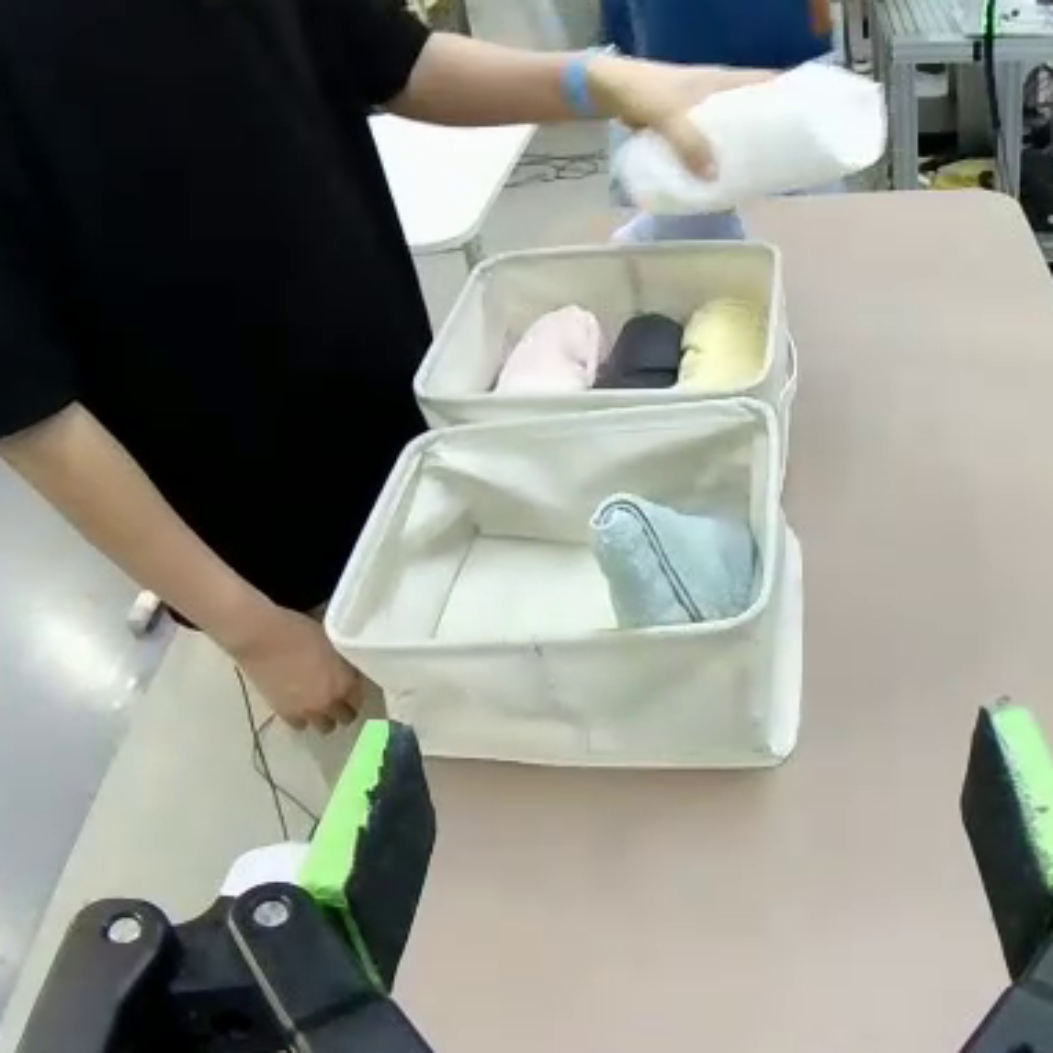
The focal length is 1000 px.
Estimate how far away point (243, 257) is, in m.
0.67
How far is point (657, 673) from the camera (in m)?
0.56
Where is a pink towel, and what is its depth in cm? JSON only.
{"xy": [555, 359], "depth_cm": 84.7}
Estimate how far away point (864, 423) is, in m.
0.87
